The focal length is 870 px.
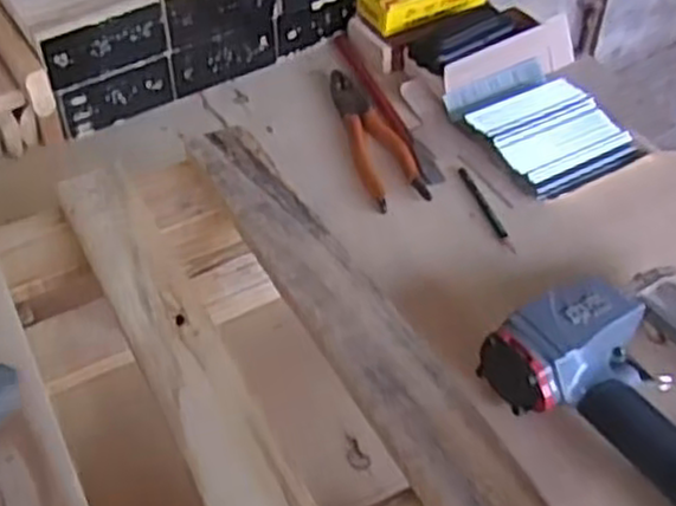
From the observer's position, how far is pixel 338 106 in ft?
2.770

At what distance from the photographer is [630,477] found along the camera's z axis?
58.9cm

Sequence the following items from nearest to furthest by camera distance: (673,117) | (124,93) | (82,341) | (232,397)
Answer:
(232,397)
(82,341)
(124,93)
(673,117)

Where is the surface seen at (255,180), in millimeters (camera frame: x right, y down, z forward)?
(-57, -50, 590)

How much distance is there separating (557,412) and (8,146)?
53.6cm

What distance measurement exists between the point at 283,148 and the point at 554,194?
249 mm

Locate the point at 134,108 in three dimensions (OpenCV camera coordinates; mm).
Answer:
(-202, -144, 847)

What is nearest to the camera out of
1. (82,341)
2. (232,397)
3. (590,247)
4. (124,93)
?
(232,397)

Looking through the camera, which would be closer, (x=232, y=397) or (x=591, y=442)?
(x=232, y=397)

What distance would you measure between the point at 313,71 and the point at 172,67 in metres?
0.144

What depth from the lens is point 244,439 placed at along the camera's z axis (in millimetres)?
460

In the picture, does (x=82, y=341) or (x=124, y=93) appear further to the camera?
(x=124, y=93)

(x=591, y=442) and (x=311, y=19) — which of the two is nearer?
(x=591, y=442)

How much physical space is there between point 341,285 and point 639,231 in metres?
0.329

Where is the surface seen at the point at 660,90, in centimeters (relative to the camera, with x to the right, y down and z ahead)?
(61.0, -31.2, 170.0)

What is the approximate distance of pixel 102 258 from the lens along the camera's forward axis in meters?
0.544

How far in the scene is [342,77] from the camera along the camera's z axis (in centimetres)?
87.1

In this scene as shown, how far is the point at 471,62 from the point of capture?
0.839 meters

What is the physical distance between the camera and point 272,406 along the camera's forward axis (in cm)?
64.3

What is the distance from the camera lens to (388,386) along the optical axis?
0.485m

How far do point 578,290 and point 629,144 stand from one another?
0.225 metres

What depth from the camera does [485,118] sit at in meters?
0.807

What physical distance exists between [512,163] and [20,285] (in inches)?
17.01
